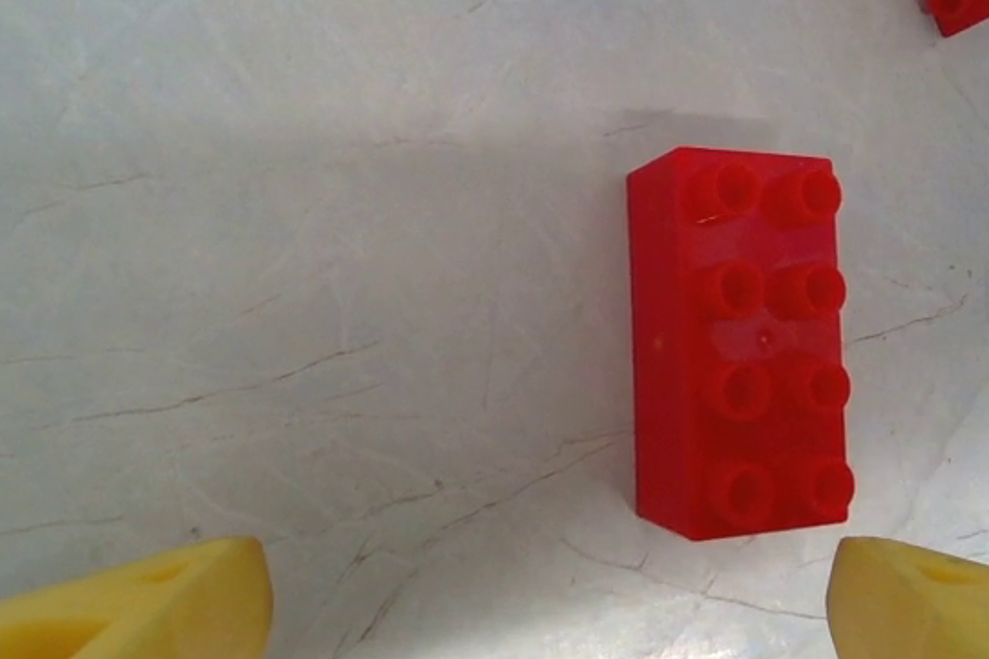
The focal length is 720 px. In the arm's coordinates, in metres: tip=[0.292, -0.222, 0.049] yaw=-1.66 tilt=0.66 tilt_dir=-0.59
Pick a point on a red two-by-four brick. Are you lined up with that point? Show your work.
Red two-by-four brick: at (739, 347)
Where the gripper would land if lowered straight down: (486, 535)
Offset right in the image: about 0.036 m
Offset up in the image: about 0.031 m
Image right, in the arm's axes = (cos(yaw), sin(yaw)) = (cos(-1.66), sin(-1.66)) = (-0.089, -0.996)
Image up, in the arm's axes = (-sin(yaw), cos(yaw)) = (0.996, -0.089)
Move = offset right * image right + offset up * image up = 0.036 * (-0.089, -0.996) + 0.031 * (0.996, -0.089) = (0.028, -0.039) m
New position = tip + move = (0.292, -0.222) + (0.028, -0.039) = (0.320, -0.261) m
Distance to move = sqrt(0.028^2 + (-0.039)^2) = 0.048 m
Lined up (within 0.02 m)? 0.048 >= 0.02, so no
